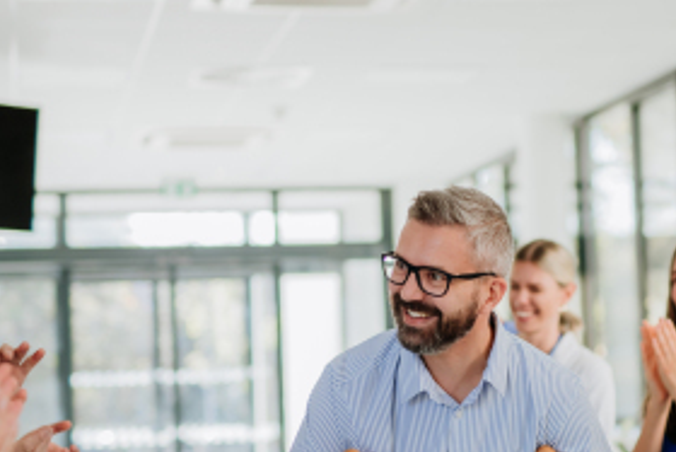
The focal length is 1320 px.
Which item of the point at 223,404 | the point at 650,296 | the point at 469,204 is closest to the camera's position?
the point at 469,204

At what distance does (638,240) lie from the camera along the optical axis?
1017cm

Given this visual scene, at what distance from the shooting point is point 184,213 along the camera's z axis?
47.0 feet

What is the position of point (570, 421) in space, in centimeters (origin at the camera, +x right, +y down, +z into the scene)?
(48, 41, 269)

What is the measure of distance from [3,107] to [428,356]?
4.11 meters

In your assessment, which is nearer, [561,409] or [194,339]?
[561,409]

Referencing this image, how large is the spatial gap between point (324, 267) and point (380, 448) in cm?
1057

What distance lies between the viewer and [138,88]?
940 cm

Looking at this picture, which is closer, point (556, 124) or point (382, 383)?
point (382, 383)

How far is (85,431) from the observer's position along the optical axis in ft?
41.1

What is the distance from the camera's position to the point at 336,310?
13.2 m

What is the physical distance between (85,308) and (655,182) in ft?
18.4

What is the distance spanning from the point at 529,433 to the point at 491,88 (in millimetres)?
7429

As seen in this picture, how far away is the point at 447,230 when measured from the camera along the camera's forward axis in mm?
2649

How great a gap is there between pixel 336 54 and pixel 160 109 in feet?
7.18

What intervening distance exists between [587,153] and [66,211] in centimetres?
580

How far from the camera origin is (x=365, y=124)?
11.2 metres

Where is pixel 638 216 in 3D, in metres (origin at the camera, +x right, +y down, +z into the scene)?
(2.36, -0.08, 10.22)

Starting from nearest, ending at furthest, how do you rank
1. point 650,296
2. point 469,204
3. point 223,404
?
1. point 469,204
2. point 650,296
3. point 223,404

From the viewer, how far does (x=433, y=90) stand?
9905 mm

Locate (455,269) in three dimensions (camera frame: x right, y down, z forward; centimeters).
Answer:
(23, 9, 264)

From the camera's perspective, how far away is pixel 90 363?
497 inches

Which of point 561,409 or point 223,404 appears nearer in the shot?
point 561,409
